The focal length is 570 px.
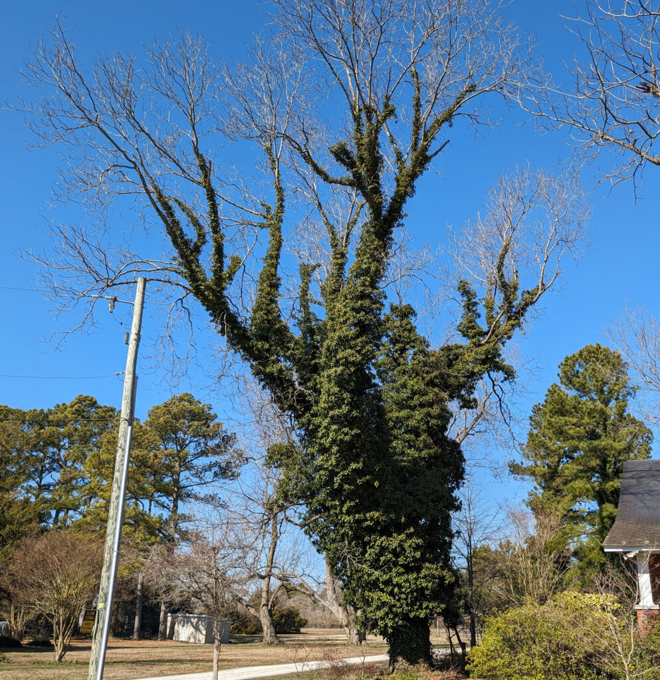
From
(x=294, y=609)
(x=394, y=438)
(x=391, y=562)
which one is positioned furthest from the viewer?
(x=294, y=609)

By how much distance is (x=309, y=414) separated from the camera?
551 inches

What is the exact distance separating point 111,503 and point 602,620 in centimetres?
777

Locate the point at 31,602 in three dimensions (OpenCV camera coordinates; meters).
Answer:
(-12.48, 10.99, 23.73)

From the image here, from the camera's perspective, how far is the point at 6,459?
3281 cm

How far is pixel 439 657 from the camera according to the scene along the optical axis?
15570 mm

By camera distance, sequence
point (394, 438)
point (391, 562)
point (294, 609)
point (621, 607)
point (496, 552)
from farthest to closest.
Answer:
point (294, 609)
point (496, 552)
point (394, 438)
point (391, 562)
point (621, 607)

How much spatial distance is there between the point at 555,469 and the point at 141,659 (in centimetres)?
2141

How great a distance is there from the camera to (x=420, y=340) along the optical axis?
57.1 ft

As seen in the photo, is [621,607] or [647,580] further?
[647,580]

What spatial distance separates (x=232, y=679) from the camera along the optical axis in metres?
16.4

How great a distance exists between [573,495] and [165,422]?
2491 cm

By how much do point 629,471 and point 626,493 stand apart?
5.27ft

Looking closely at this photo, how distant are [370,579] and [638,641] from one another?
18.7ft

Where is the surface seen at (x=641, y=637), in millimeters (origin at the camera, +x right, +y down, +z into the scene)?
(5200, 4961, 9469)

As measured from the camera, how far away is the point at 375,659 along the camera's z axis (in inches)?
795

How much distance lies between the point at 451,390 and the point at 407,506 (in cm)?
443

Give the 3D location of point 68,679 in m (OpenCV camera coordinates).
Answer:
(-7.03, 9.15, 15.27)

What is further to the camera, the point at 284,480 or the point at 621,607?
the point at 284,480

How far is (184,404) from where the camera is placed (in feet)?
126

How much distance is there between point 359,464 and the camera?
493 inches

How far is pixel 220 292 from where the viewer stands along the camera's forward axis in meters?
12.8

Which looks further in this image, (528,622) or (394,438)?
(394,438)
